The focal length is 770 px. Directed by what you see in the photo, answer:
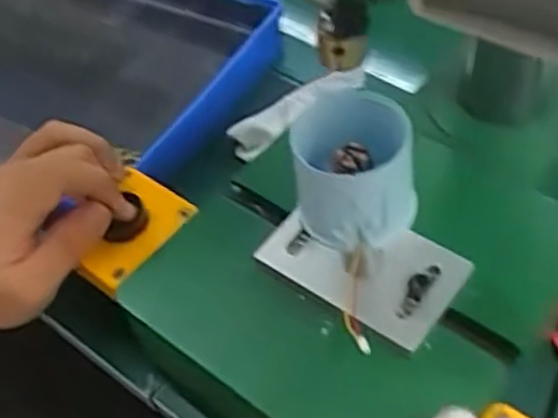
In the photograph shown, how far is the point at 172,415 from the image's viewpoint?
45.1cm

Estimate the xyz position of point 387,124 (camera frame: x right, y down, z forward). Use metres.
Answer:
(0.048, -0.037, 0.334)

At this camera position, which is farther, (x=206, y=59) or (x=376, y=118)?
(x=206, y=59)

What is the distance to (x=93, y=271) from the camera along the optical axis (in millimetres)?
446

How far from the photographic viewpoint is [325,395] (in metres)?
0.374

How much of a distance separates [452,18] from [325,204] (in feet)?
0.586

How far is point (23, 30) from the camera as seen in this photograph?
674mm

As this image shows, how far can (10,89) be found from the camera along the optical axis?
2.057ft

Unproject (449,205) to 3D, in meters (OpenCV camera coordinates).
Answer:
(0.099, -0.002, 0.441)

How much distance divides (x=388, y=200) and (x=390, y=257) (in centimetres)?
7.1

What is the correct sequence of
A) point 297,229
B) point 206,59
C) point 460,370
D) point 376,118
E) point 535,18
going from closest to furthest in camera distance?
point 535,18, point 376,118, point 460,370, point 297,229, point 206,59

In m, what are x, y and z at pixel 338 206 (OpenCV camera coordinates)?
(0.026, -0.001, 0.332)

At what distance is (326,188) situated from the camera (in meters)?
0.326

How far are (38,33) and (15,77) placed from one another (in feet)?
0.205

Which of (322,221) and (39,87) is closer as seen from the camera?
(322,221)

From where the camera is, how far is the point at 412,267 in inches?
15.54

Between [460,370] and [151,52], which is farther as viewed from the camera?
[151,52]

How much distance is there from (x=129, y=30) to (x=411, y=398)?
1.432 feet

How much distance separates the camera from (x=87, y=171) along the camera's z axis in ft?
1.397

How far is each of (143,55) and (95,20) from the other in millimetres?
70

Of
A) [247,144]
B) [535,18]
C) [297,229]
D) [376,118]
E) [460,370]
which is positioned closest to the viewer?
[535,18]

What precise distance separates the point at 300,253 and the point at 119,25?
355mm

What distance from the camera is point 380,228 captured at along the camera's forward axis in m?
0.345
